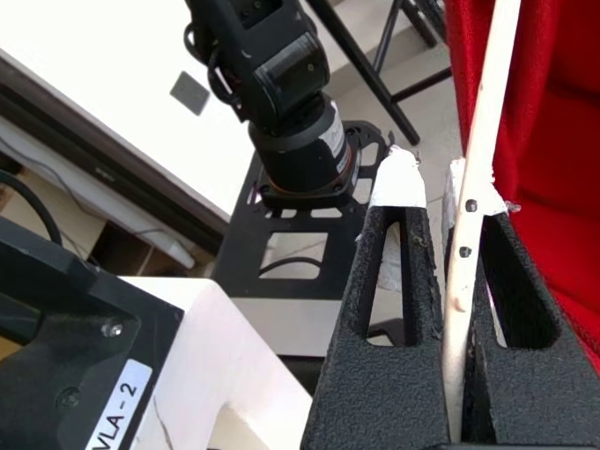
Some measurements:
Tell me whether the surface at [255, 339] is closer to the camera than the surface at [131, 153]. (Y/N)
Answer: Y
If you measured straight from the surface at [171, 292] to the surface at [318, 229] with a ruler, what would you get?
Answer: 0.309 metres
What's the depth to the surface at [294, 359]?
Answer: 0.479 metres
What is the distance between the camera and the surface at [318, 229]?
Answer: 0.556 metres
Camera distance of the surface at [171, 292]?
Answer: 0.257 metres
